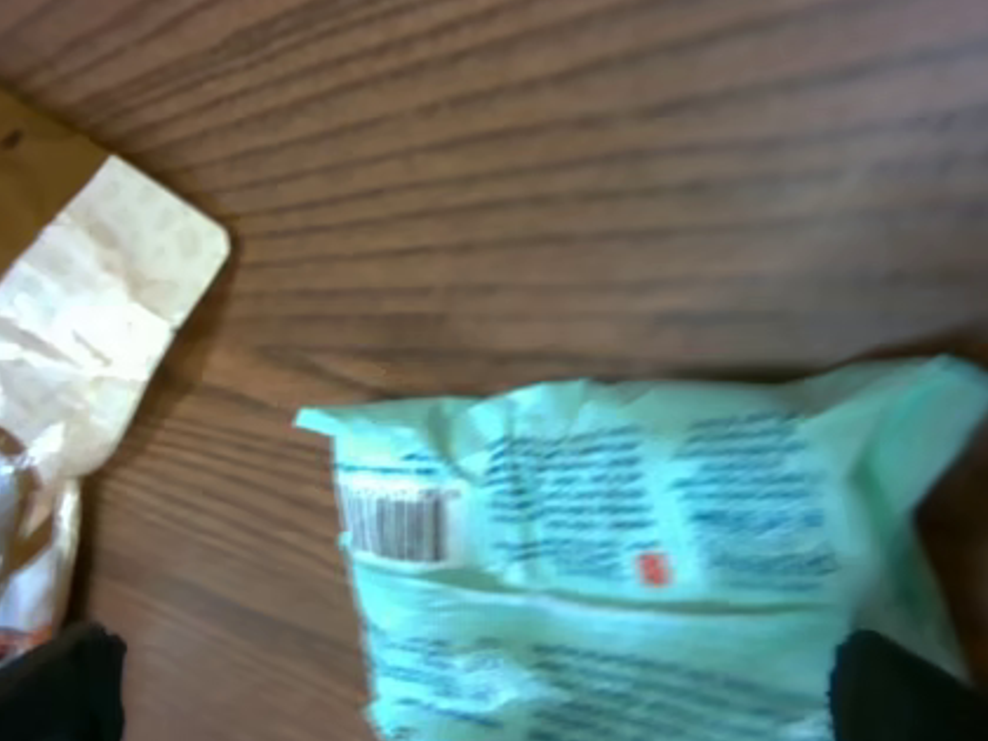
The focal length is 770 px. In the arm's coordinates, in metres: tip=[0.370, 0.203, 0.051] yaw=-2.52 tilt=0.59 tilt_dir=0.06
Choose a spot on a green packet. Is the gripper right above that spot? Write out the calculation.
Green packet: pixel (626, 542)
Where the gripper would land: (603, 576)
Offset right in the picture ≈ 0.005 m
Offset up in the picture ≈ 0.007 m
Picture right, in the arm's axes = (cos(yaw), sin(yaw)) = (cos(-2.52), sin(-2.52)) = (-0.813, -0.582)
Picture up, in the arm's axes = (-sin(yaw), cos(yaw)) = (0.582, -0.813)
Move = offset right × picture right + offset up × picture up = 0.005 × (-0.813, -0.582) + 0.007 × (0.582, -0.813) = (0.000, -0.009) m
New position = tip + move = (0.370, 0.203) + (0.000, -0.009) = (0.370, 0.194) m
Distance to move = √(0.000² + (-0.009)²) = 0.009 m
Lined up (within 0.02 m)? 0.009 < 0.02, so yes
